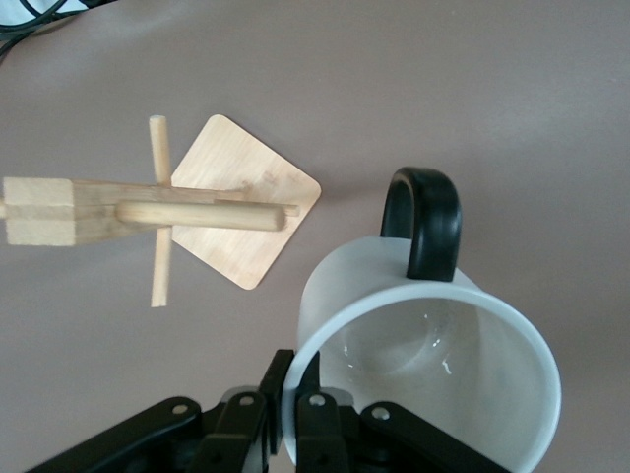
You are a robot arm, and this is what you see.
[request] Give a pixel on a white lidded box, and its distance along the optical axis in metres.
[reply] no white lidded box in this image
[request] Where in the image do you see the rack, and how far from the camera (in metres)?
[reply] x=197, y=212, 0.160 meters
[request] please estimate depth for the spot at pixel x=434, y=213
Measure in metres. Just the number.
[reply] 0.122
